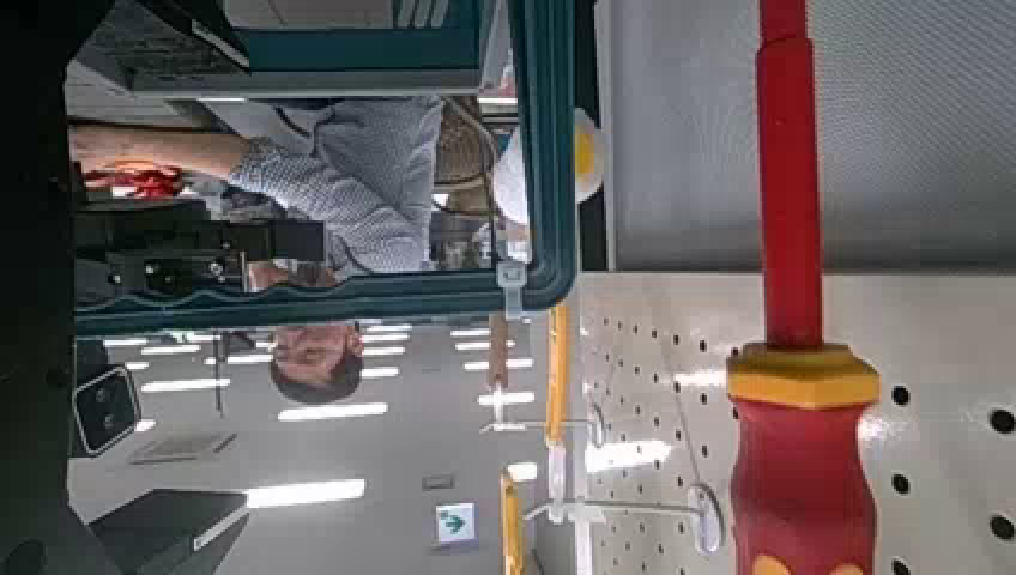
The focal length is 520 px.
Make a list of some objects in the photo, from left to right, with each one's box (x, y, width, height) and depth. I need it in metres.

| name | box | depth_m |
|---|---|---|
| black camera | [72, 367, 69, 91] | 0.309 |
| green exit sign | [436, 503, 41, 43] | 3.107 |
| yellow handled tool | [501, 472, 24, 103] | 0.424 |
| metal pegboard hook | [522, 484, 204, 72] | 0.284 |
| yellow handled tool | [544, 304, 26, 144] | 0.260 |
| white yellow round object | [575, 108, 31, 96] | 0.221 |
| white pegboard | [580, 273, 436, 302] | 0.155 |
| red yellow screwdriver | [728, 0, 151, 575] | 0.087 |

